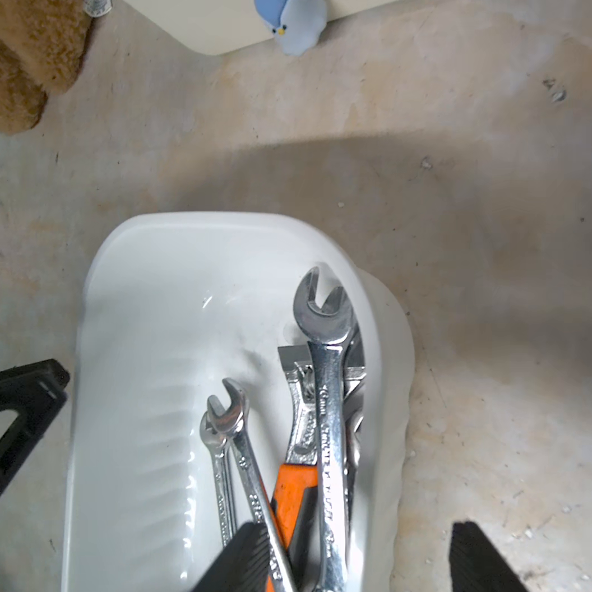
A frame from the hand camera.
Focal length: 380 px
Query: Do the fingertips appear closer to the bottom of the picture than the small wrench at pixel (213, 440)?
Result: yes
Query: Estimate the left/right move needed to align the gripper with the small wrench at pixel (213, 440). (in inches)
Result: left by 2.7 inches
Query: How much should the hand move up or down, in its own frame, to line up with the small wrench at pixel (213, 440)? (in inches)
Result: down by 2.1 inches
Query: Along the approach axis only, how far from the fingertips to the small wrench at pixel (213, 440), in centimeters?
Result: 9.6 centimeters
